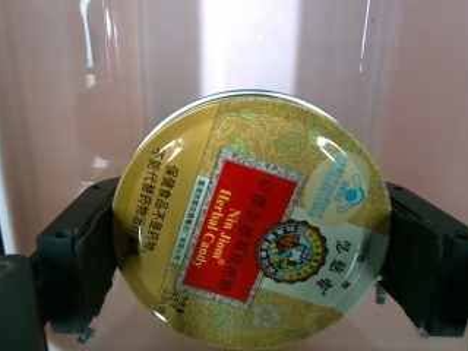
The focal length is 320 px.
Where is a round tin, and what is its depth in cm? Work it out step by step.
Location: (250, 206)
Edges: (156, 315), (343, 128)
Apparent size = √((343 - 156)² + (315 - 128)²) = 264 px
Actual size ≈ 6.1 cm
Distance = focal length × actual size / apparent size = 320 × 6.1 / 264 = 7.4 cm
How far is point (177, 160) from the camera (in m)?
0.066
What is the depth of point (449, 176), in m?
0.203
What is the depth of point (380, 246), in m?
0.072
